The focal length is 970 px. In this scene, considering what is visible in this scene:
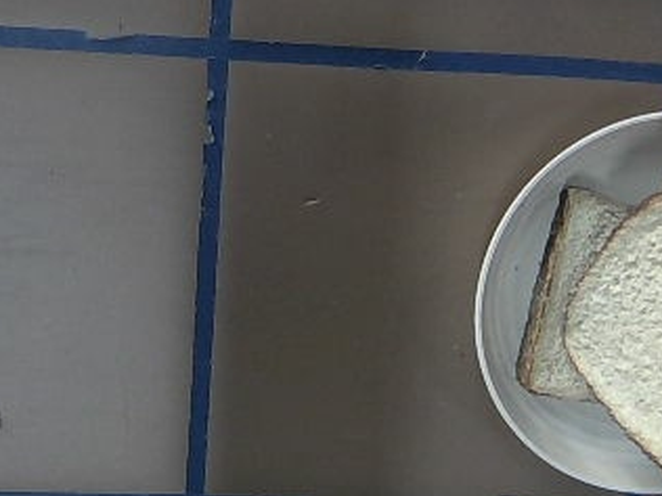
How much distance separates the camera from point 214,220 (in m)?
0.487

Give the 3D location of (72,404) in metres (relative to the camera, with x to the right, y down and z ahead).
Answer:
(-0.134, 0.081, 0.496)

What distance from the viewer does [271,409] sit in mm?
513

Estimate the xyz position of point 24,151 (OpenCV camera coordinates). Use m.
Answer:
(-0.150, -0.047, 0.466)

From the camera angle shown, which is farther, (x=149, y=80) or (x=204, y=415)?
(x=204, y=415)

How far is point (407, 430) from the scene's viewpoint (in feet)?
1.728

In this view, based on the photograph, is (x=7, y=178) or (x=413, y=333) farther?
(x=413, y=333)

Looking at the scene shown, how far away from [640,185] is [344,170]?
0.153 meters

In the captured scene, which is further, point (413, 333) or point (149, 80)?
point (413, 333)

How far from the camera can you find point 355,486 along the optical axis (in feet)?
1.735

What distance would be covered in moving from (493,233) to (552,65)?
89 millimetres

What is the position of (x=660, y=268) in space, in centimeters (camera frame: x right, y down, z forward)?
(16.0, 1.0, 48.8)

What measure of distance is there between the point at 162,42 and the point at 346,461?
240mm

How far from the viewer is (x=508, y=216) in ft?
1.568

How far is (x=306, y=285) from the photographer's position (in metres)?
0.502

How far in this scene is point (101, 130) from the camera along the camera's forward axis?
18.47 inches

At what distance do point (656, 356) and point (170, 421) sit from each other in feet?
0.805

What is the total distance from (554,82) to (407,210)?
0.320 ft

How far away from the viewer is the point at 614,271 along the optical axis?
19.56 inches

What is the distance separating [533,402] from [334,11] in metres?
0.227

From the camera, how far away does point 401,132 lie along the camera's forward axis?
49.2 centimetres
